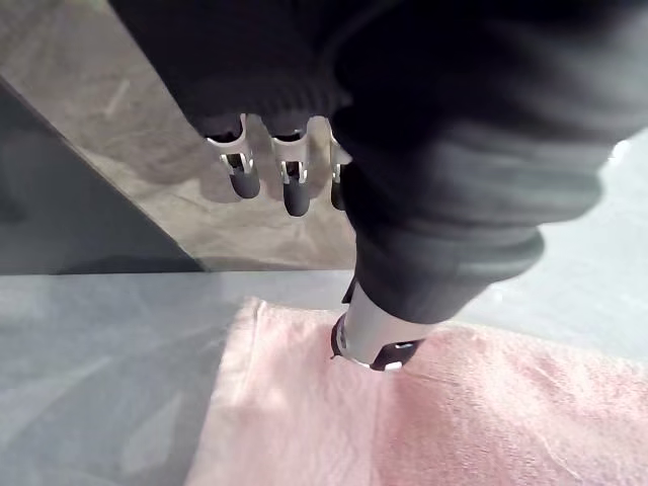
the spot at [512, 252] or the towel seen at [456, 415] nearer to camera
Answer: the spot at [512, 252]
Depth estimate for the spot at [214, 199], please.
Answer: roughly 0.189 m
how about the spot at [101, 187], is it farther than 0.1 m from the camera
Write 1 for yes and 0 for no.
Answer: 1
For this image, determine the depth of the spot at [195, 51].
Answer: roughly 0.068 m
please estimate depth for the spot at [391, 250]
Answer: roughly 0.072 m
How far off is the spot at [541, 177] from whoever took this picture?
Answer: roughly 0.053 m
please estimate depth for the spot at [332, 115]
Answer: roughly 0.074 m
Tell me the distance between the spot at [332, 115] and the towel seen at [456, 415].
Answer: roughly 0.178 m
